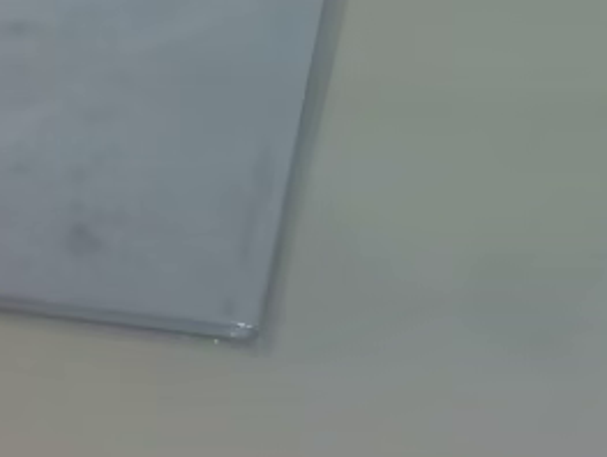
From this vantage point, how far off is point [167, 31]? Tell me briefly.
Estimated at 55.8 cm.
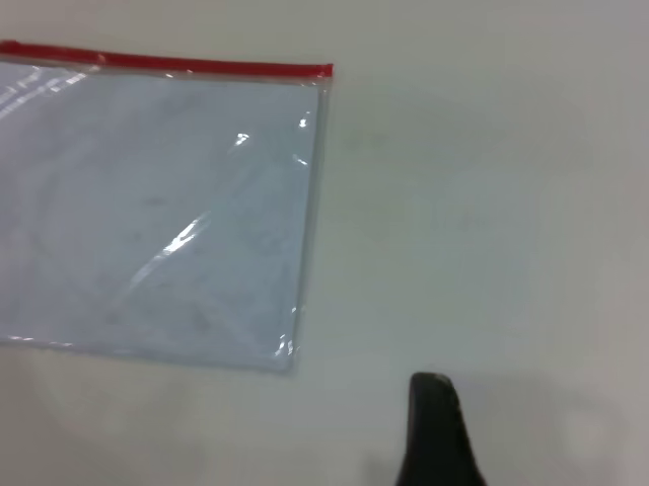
From this vantage point, how far off is point [537, 248]? Tell me briefly.
Estimated at 44.2 cm.
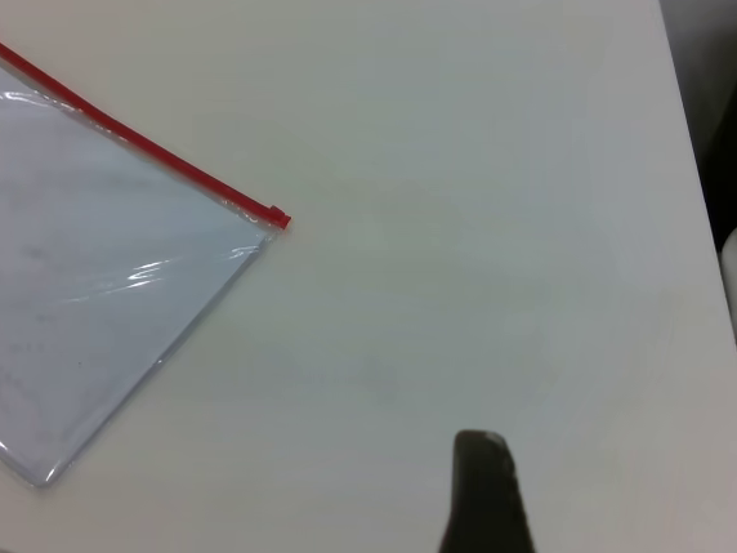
From this vantage point, how far off is point [534, 184]? Tell me briefly.
Estimated at 60.0 cm.
